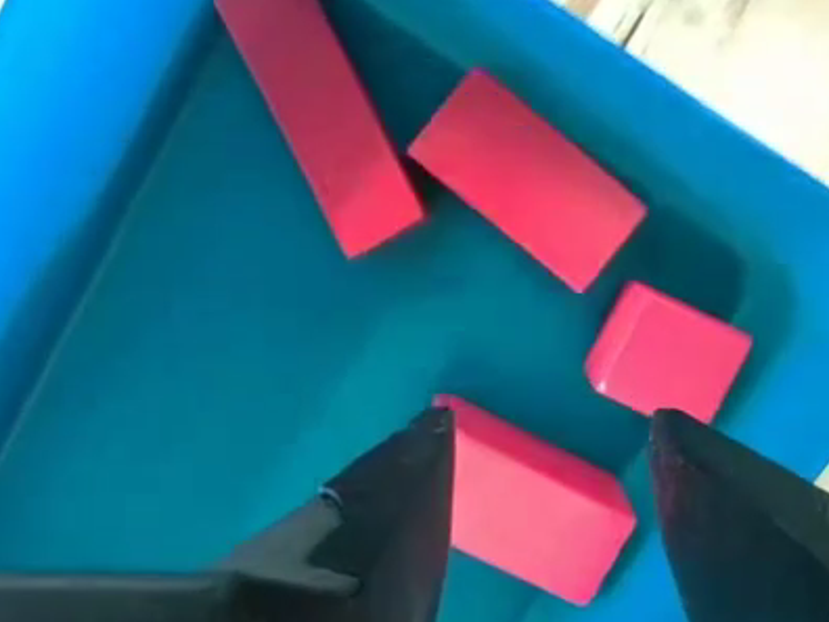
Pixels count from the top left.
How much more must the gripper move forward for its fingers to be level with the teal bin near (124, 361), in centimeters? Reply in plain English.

8.8 centimeters along the approach axis.

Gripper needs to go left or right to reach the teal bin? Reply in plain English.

Looks like left.

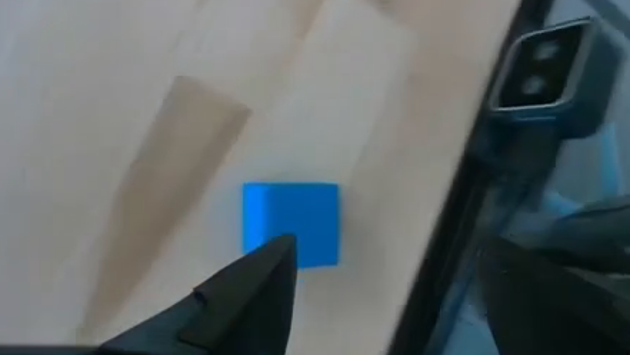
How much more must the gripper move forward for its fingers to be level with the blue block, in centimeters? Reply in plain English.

5.1 centimeters along the approach axis.

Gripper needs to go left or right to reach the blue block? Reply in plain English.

Looks like left.

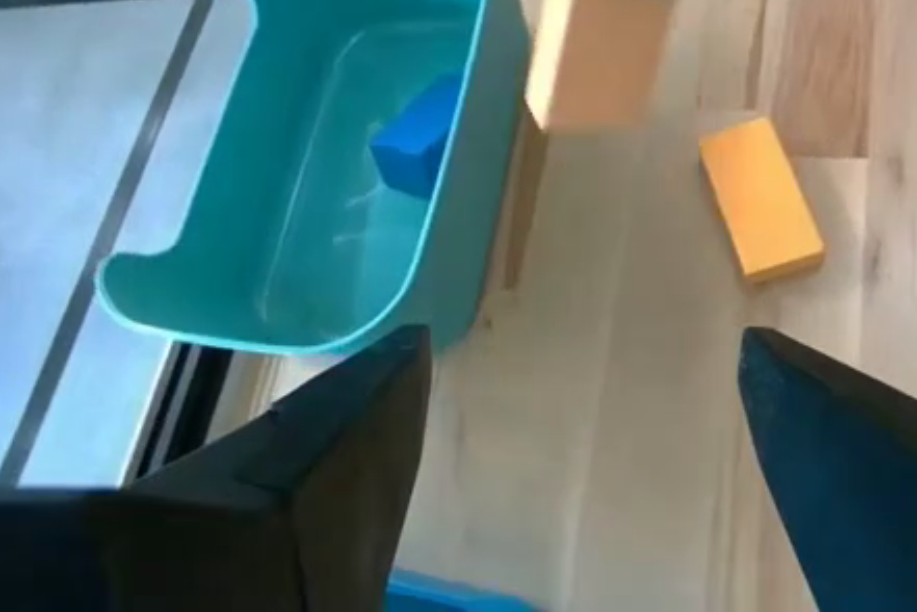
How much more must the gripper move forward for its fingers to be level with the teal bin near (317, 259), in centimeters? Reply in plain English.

20.7 centimeters along the approach axis.

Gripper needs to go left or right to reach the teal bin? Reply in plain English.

Looks like left.

